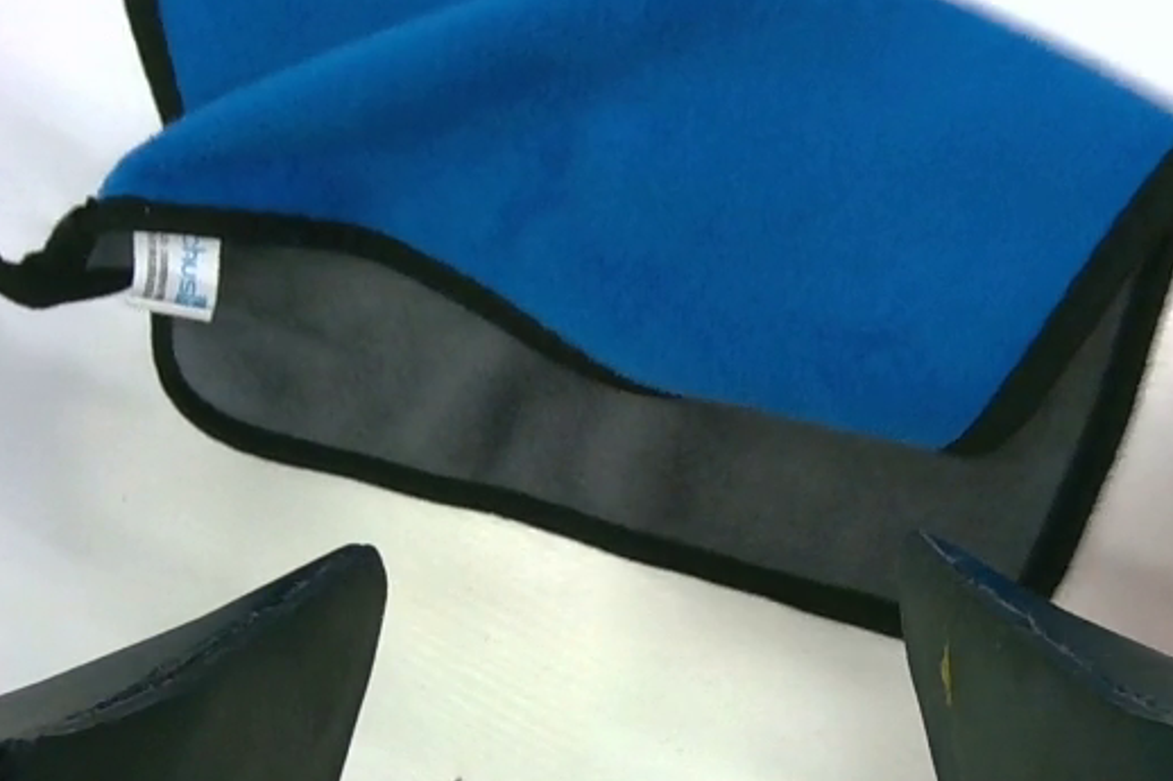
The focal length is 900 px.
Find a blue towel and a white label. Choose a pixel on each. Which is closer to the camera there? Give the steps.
Blue towel: at (773, 179), depth ≈ 22.3 cm
White label: at (175, 268), depth ≈ 24.9 cm
Depths: 22.3 < 24.9
Answer: blue towel
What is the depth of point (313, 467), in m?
0.282
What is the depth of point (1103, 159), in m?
0.211
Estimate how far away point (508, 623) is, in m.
0.278
